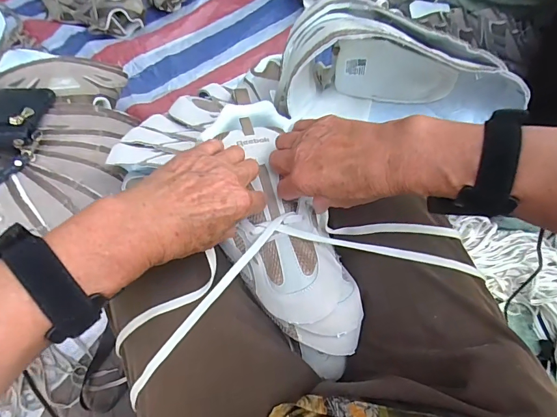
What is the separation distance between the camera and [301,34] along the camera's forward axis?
41.5 cm

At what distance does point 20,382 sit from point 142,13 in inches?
36.78

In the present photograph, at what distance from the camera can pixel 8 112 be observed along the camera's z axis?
0.552 meters

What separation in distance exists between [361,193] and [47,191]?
0.451 metres

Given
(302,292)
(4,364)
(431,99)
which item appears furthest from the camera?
(431,99)

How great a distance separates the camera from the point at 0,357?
7.68 inches

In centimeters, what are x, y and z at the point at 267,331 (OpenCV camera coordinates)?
(-1.1, 12.6, 38.8)

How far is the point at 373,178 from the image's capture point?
11.38 inches

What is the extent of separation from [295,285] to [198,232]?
4.44 inches

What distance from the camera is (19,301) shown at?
202mm

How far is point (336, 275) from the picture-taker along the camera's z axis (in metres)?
0.371

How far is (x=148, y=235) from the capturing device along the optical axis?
0.253 meters

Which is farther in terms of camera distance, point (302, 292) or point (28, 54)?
point (28, 54)

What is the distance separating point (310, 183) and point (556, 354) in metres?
0.703

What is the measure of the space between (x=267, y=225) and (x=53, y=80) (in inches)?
19.80

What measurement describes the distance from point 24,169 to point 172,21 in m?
0.758

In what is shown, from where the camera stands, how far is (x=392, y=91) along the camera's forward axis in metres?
0.459

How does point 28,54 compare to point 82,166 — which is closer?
point 82,166

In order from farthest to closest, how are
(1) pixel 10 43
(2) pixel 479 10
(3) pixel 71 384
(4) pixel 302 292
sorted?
(1) pixel 10 43 → (2) pixel 479 10 → (3) pixel 71 384 → (4) pixel 302 292

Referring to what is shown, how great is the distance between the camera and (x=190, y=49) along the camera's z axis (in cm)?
111.3

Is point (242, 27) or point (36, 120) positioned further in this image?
point (242, 27)

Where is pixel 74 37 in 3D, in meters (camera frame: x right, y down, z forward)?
(-0.583, -0.490, 1.101)

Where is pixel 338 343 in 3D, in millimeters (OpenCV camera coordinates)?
(60, 137, 383)
